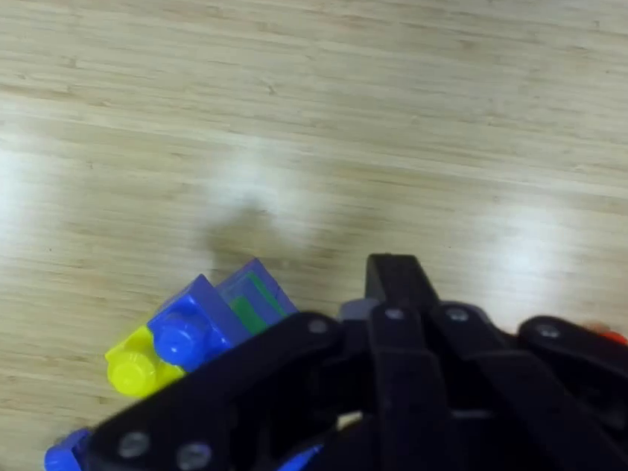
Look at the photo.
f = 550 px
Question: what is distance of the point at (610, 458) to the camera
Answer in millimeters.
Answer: 77 millimeters

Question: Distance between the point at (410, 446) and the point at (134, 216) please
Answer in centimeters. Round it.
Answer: 42 centimeters

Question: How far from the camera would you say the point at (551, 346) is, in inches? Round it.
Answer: 5 inches

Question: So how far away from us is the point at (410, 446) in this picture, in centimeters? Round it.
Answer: 8 centimeters

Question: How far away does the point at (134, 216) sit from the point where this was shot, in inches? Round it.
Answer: 18 inches

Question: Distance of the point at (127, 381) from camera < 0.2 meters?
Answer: No

